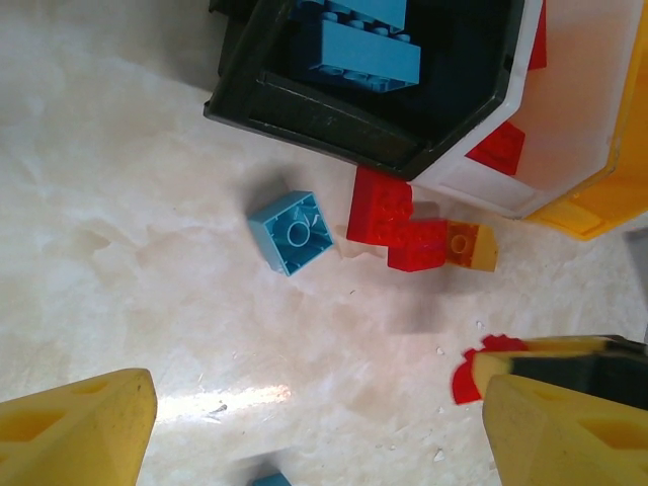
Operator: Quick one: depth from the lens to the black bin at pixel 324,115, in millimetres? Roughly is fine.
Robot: about 177 mm
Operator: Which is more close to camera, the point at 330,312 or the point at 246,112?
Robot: the point at 246,112
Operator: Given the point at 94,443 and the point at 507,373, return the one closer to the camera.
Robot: the point at 94,443
